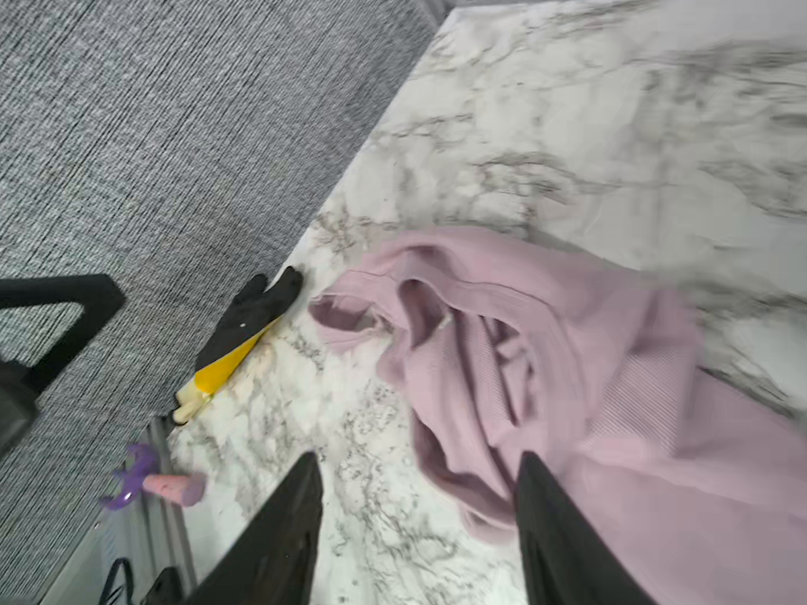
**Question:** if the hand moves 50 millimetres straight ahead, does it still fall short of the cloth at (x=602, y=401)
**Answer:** yes

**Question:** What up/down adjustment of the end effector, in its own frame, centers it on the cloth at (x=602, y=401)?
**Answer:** 74 millimetres down

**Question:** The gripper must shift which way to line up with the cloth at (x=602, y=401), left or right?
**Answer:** right

